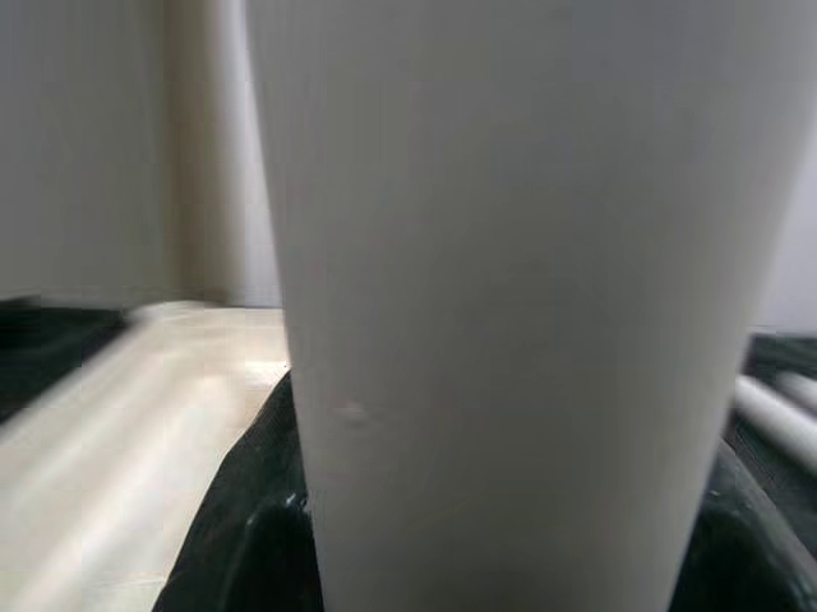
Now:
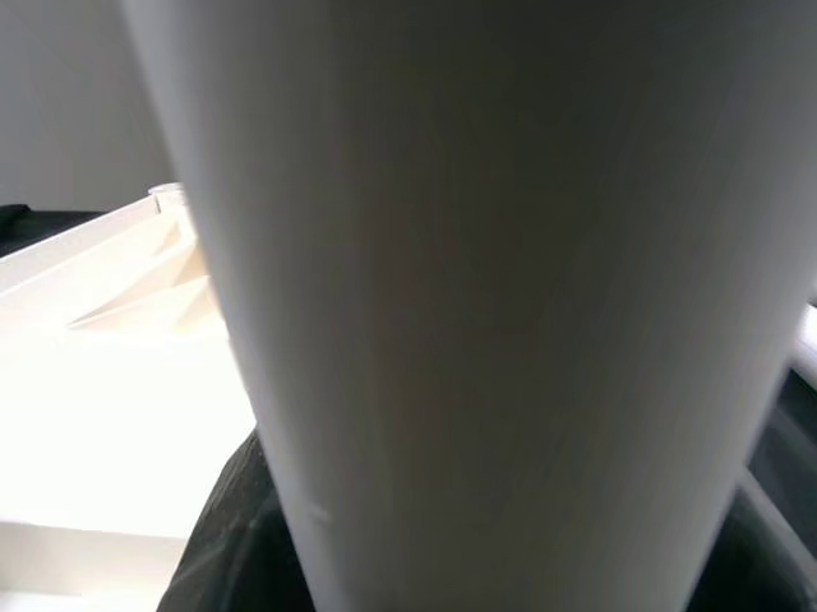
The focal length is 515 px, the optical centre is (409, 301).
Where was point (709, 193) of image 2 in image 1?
out of view
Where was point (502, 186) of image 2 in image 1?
out of view
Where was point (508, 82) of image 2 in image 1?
out of view
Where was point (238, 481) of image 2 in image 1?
on the gripper
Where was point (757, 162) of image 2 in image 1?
out of view
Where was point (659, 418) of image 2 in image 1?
out of view
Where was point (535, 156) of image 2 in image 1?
out of view
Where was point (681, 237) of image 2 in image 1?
out of view
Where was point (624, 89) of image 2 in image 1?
out of view
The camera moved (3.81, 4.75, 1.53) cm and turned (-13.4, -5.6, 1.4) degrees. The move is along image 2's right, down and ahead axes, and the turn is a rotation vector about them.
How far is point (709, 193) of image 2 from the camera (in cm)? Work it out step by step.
Match in image 1: out of view, so can't triangulate
Depth by eye ≈ 4.6 cm
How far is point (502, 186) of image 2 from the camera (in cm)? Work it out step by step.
Match in image 1: out of view, so can't triangulate
Depth by eye ≈ 4.4 cm
